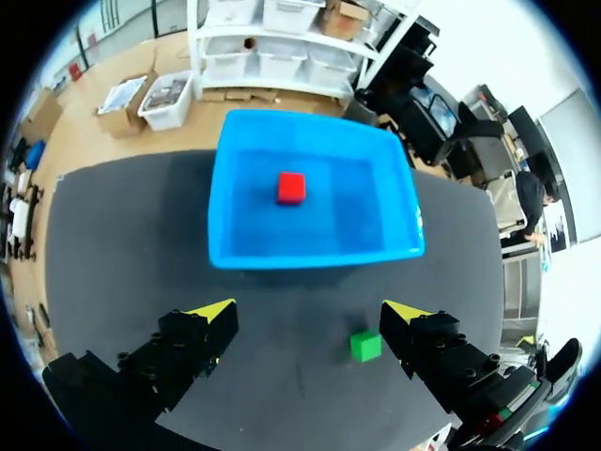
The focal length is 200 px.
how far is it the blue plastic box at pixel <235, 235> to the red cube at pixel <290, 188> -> approx 83 millimeters
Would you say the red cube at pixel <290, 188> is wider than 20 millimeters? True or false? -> True
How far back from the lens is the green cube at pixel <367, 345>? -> Around 205 millimeters.
